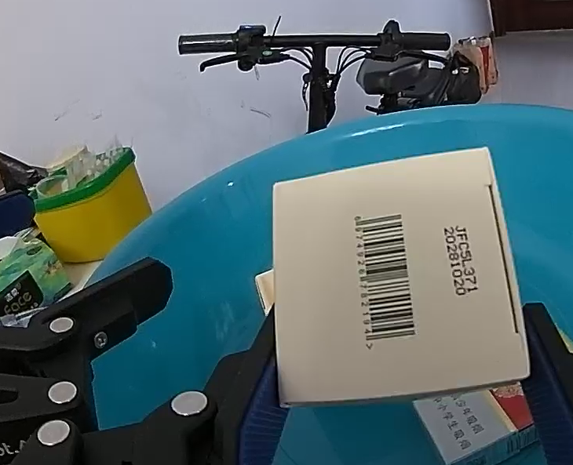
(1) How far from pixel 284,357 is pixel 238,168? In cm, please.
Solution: Around 27.6 cm, point to point.
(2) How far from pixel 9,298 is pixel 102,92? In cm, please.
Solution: Around 56.8 cm, point to point.
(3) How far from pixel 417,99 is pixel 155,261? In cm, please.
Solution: Around 129.5 cm, point to point.
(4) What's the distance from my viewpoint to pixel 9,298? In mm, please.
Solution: I'd estimate 433 mm.
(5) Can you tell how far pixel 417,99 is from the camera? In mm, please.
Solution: Pixel 417,99 sits about 1316 mm away.
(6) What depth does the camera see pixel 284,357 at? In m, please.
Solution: Looks like 0.097 m.
